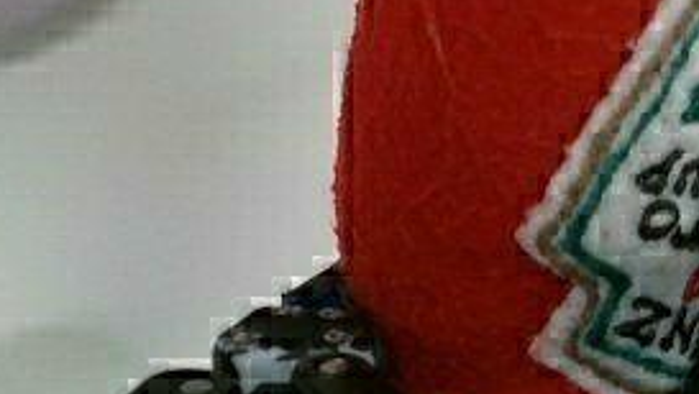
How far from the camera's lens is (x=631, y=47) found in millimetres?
109

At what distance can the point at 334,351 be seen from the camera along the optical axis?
11.8 cm

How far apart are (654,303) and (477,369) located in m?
0.03

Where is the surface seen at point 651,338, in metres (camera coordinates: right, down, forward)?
(0.048, 0.023, 0.129)

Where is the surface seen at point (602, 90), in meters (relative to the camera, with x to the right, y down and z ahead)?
(0.035, -0.015, 0.111)

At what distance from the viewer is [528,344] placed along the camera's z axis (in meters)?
0.13

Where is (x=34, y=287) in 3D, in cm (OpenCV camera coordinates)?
(-12.9, 3.7, 32.3)

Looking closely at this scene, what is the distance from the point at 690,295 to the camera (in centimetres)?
12.7

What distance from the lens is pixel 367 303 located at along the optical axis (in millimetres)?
131

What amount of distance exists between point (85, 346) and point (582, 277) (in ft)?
0.82

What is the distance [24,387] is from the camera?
1.058ft

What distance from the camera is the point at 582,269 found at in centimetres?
12.1

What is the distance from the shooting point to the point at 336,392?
104mm

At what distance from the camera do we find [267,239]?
0.32 meters

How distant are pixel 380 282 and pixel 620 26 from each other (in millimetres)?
55

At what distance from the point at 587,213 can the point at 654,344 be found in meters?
0.03
